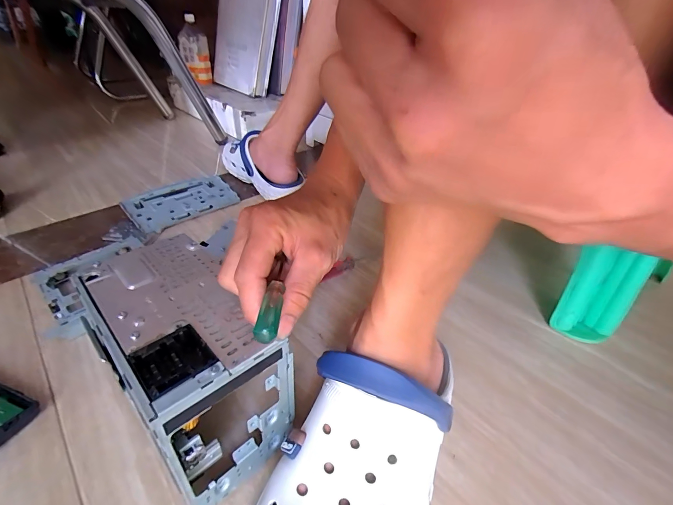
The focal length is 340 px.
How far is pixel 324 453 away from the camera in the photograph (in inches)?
10.03

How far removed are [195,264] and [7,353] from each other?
0.291 m

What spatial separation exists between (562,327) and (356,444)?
34.6cm

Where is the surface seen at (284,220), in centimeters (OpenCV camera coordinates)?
(-3.7, -2.3, 23.6)

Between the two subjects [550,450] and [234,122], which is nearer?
[550,450]

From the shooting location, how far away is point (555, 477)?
30.9 cm

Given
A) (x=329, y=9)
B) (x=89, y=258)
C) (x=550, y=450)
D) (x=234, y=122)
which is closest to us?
(x=550, y=450)

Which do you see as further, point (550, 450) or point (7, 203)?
point (7, 203)

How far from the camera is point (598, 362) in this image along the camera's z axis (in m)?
0.425

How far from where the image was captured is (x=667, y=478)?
31.4cm

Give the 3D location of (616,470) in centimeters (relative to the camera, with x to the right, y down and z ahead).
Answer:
(26.4, 20.6, 31.8)

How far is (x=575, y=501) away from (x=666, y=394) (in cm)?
20.4

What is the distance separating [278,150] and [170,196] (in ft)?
0.779

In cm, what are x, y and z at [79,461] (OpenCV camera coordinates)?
(-23.5, 19.1, 30.9)

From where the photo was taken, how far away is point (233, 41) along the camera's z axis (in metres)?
1.109

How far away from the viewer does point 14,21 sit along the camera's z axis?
1907mm

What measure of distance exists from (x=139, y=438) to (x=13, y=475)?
0.099 m

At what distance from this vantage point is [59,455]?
0.313 m

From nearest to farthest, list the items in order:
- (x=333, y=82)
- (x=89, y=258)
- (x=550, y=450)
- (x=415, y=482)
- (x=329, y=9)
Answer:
1. (x=333, y=82)
2. (x=415, y=482)
3. (x=550, y=450)
4. (x=89, y=258)
5. (x=329, y=9)

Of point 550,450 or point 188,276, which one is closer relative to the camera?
point 188,276

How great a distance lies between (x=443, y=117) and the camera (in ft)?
0.291

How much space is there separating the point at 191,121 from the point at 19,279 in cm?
81.7

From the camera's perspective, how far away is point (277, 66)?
106.6 cm
